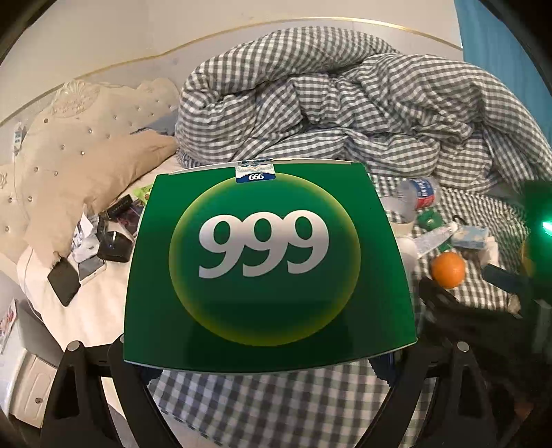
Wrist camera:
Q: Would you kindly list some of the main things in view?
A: Green box, checkered quilt, pillow, tufted headboard, orange round object, black gripper
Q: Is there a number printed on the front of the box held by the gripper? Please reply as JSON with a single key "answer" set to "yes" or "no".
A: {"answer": "yes"}
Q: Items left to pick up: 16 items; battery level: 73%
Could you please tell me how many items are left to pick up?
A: There are 16 items left to pick up.
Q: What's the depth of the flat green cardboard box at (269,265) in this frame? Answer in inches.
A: About 2.9 in.
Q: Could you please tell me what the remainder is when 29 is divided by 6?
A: The remainder is 5
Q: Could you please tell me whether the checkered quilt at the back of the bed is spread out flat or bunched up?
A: Bunched up
